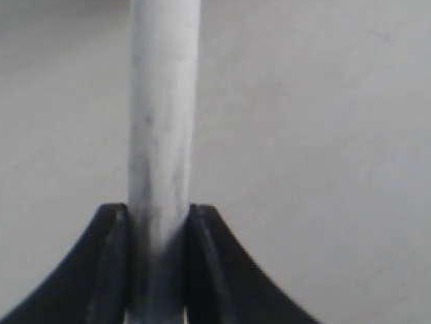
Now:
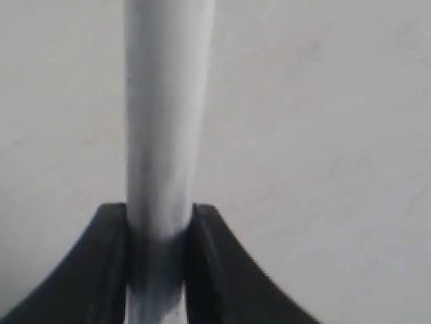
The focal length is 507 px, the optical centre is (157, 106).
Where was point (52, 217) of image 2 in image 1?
hidden
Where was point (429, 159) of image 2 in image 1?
[374, 145]
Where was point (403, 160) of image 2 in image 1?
[357, 148]
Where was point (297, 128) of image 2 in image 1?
[282, 137]
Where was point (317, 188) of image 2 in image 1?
[305, 174]
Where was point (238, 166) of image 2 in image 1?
[250, 165]
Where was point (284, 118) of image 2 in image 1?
[273, 131]
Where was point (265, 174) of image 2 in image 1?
[268, 168]
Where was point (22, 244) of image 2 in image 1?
hidden
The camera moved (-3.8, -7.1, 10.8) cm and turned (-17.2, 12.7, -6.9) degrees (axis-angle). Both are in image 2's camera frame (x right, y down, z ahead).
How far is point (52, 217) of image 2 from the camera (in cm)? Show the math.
Match in image 1: hidden, so can't triangulate
Depth by eye ≈ 17.8 cm
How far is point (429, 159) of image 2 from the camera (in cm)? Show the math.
Match in image 1: (374, 145)
Lens distortion: small
With the camera's turn undone = (374, 145) rotated by (17.2, -12.7, 6.9) degrees = (256, 11)
Parallax in x = 256 − 429 = -173 px
Pixels from centre = 256 − 157 = 99 px
Depth = (focal length × move right − pixels from centre × move ahead) ÷ parallax = (507 × (-3.8) − 99 × 10.8) ÷ (-173) = (-1926.6 − 1069.2) ÷ (-173) = -2995.8 ÷ (-173) = 17.3 cm
